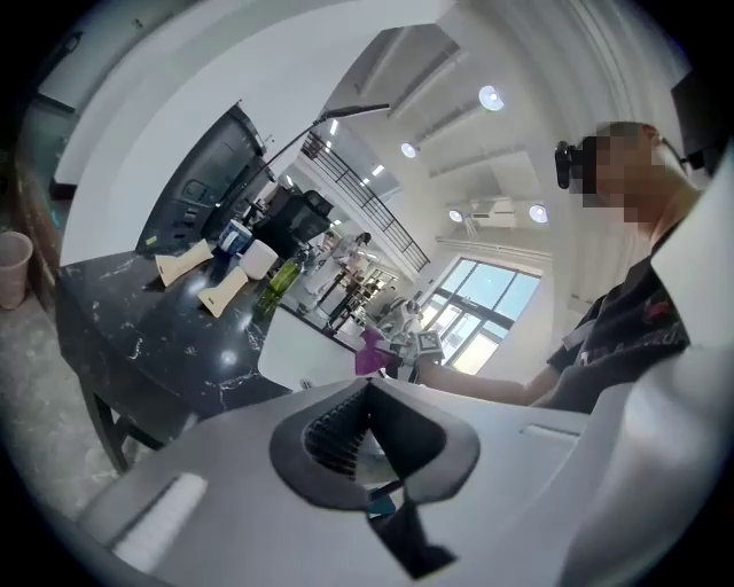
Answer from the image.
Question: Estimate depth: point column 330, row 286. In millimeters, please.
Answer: 3023

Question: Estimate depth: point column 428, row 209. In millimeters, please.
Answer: 5694

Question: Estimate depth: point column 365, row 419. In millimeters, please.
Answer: 95

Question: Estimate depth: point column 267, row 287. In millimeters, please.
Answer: 496

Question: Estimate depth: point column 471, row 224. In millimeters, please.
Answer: 4959

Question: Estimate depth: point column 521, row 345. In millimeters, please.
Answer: 2880

